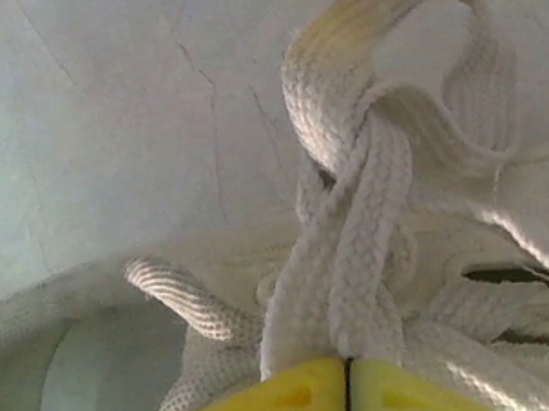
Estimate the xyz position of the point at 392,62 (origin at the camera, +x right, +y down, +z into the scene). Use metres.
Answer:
(0.037, -0.045, 0.220)

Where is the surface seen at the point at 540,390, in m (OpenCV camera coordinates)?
(0.042, 0.029, 0.111)

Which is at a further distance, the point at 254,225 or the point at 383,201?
the point at 254,225

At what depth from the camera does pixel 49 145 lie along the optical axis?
0.961ft

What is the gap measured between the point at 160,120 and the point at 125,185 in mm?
27

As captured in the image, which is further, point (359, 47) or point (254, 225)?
point (254, 225)

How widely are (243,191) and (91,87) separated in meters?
0.09

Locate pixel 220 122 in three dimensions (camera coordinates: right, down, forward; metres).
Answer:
(-0.019, -0.029, 0.250)

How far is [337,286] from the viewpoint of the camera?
0.10 meters

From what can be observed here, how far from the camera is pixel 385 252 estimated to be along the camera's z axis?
0.11m

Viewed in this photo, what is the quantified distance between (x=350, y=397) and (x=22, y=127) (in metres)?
0.26

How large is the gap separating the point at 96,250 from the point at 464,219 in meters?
0.17

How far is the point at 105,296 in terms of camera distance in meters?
0.16

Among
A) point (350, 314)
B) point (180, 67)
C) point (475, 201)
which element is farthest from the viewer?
point (180, 67)

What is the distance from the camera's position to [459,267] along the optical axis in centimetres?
12.5

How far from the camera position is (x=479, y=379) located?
0.364 ft

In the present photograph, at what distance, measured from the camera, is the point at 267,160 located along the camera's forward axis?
9.28 inches

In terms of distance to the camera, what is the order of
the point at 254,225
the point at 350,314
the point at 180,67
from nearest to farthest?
the point at 350,314 → the point at 254,225 → the point at 180,67

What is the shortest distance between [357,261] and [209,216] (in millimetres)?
143

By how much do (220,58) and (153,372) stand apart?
0.360 ft

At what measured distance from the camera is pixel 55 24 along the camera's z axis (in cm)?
31.3

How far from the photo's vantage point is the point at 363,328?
0.10 meters

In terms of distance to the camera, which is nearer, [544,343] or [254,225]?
[544,343]
